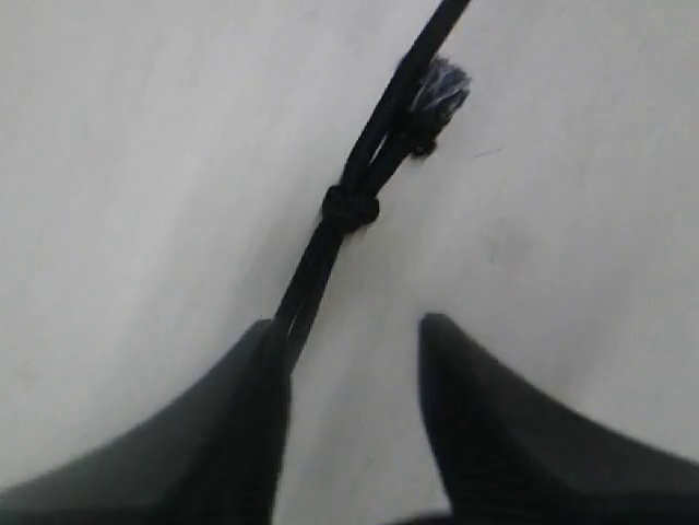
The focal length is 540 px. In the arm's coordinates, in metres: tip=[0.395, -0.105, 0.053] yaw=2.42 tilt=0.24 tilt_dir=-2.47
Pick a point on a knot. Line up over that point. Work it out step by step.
Knot: at (350, 206)
Spot straight below the gripper: (342, 297)
Error right in the image ≈ 0.002 m
Error up in the image ≈ 0.034 m
Image right, in the arm's axes = (cos(yaw), sin(yaw)) = (cos(2.42), sin(2.42)) = (-0.751, 0.661)
Image up, in the arm's axes = (-sin(yaw), cos(yaw)) = (-0.661, -0.751)
Move = error right × image right + error up × image up = 0.002 × (-0.751, 0.661) + 0.034 × (-0.661, -0.751) = (-0.024, -0.024) m
Goal = tip + move = (0.395, -0.105) + (-0.024, -0.024) = (0.371, -0.129) m
Length of the move = √((-0.024)² + (-0.024)²) = 0.034 m
Lined up before moving (within 0.02 m)? 0.034 ≥ 0.02, so no
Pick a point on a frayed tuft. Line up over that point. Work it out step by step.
Frayed tuft: at (442, 88)
Spot straight below the gripper: (342, 297)
Error right in the image ≈ 0.035 m
Error up in the image ≈ 0.076 m
Image right, in the arm's axes = (cos(yaw), sin(yaw)) = (cos(2.42), sin(2.42)) = (-0.751, 0.661)
Image up, in the arm's axes = (-sin(yaw), cos(yaw)) = (-0.661, -0.751)
Move = error right × image right + error up × image up = 0.035 × (-0.751, 0.661) + 0.076 × (-0.661, -0.751) = (-0.077, -0.034) m
Goal = tip + move = (0.395, -0.105) + (-0.077, -0.034) = (0.318, -0.139) m
Length of the move = √((-0.077)² + (-0.034)²) = 0.084 m
Lined up before moving (within 0.02 m)? 0.084 ≥ 0.02, so no
